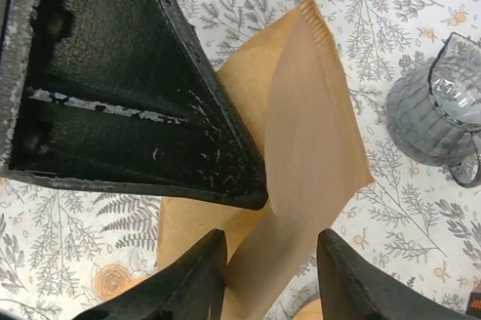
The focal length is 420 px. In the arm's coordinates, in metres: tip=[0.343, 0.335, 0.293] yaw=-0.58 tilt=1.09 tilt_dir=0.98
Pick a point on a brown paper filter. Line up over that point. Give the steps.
Brown paper filter: pixel (282, 73)
Where the gripper would land: (270, 237)
Gap right in the picture: about 0.003 m
Gap up in the picture: about 0.046 m
Picture right, in the arm's axes = (cos(yaw), sin(yaw)) = (cos(-0.58), sin(-0.58)) = (0.836, -0.548)
Picture up, in the arm's axes = (-sin(yaw), cos(yaw)) = (0.548, 0.836)
Move = gap right * picture right + gap up * picture up = 0.003 * (0.836, -0.548) + 0.046 * (0.548, 0.836) = (0.028, 0.037) m
Goal = tip + move = (0.343, 0.335) + (0.028, 0.037) = (0.371, 0.372) m
Distance to move = sqrt(0.028^2 + 0.037^2) = 0.046 m
Already lined up (within 0.02 m)? 0.046 >= 0.02, so no
